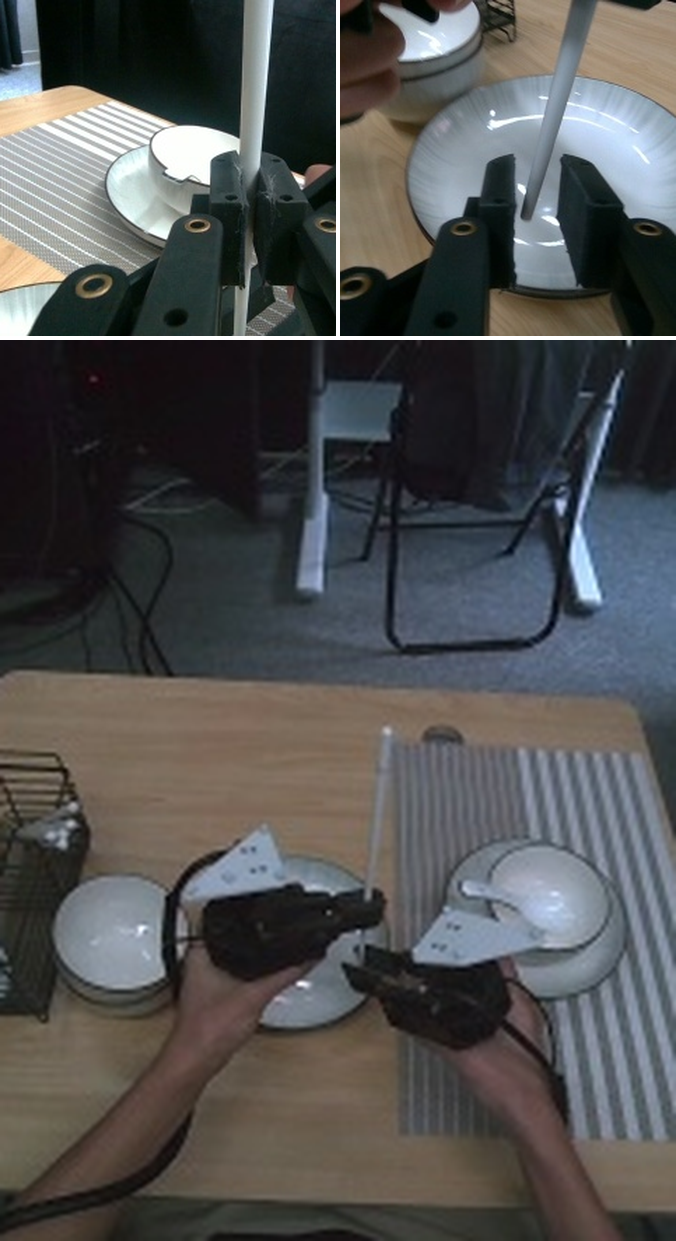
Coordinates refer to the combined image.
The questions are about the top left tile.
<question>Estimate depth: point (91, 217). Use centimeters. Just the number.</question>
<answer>30.7</answer>
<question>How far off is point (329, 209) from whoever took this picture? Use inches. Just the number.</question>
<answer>5.7</answer>
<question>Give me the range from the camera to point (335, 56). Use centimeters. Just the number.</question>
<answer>99.3</answer>
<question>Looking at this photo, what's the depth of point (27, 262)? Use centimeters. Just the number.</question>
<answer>25.8</answer>
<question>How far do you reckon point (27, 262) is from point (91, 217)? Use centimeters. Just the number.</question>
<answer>6.7</answer>
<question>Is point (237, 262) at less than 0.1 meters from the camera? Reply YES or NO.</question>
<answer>YES</answer>
